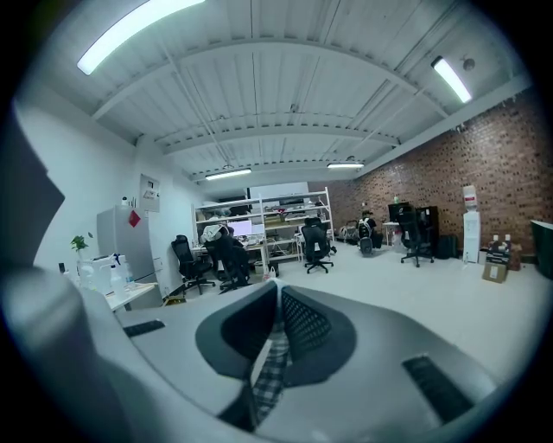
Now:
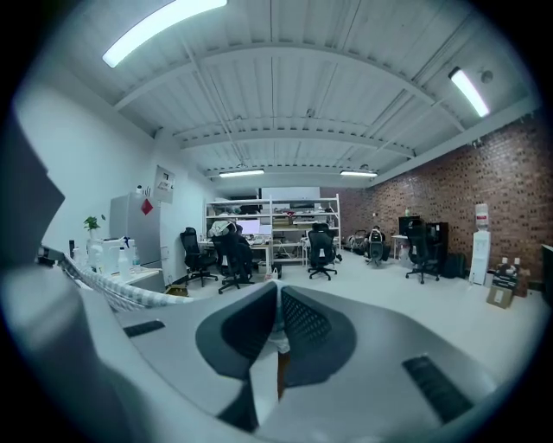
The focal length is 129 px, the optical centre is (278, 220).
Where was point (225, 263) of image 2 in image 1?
[221, 268]
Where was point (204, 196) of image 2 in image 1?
[192, 201]
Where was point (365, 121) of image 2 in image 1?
[349, 113]
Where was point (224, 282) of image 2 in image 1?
[222, 287]
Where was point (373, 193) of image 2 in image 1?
[361, 183]
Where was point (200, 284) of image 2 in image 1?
[198, 292]
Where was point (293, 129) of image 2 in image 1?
[277, 125]
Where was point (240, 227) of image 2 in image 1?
[232, 230]
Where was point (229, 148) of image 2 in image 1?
[213, 149]
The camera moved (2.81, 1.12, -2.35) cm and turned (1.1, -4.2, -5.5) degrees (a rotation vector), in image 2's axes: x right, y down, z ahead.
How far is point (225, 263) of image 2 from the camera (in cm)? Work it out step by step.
Match in image 1: (221, 268)
Lens distortion: small
Corrected for the turn = (221, 268) rotated by (-1.1, 4.2, 5.5) degrees = (227, 264)
Shift in x = 227 - 225 = 2 px, too small to triangulate
Depth ≈ 187.8 cm
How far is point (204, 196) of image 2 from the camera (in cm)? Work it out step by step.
Match in image 1: (192, 201)
Lens distortion: too large to triangulate
Depth ≈ 351.2 cm
